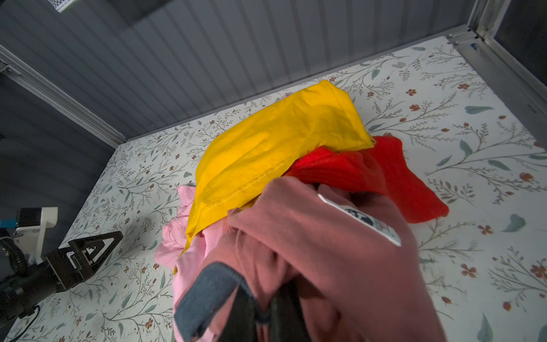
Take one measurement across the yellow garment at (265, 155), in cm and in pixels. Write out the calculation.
Physical size: about 27.1 cm
Edge pixels: (195, 194), (354, 107)
Size in the image = sqrt((354 - 195)^2 + (194 - 107)^2) = 181 px
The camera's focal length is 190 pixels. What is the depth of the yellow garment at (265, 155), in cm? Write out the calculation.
Depth = focal length * physical size / size in the image = 190 * 27.1 / 181 = 28.4 cm
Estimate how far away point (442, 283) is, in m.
0.227
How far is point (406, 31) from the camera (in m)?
0.453
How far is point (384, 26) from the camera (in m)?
0.447
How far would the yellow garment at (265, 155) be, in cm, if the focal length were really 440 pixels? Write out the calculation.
Depth = focal length * physical size / size in the image = 440 * 27.1 / 181 = 65.9 cm
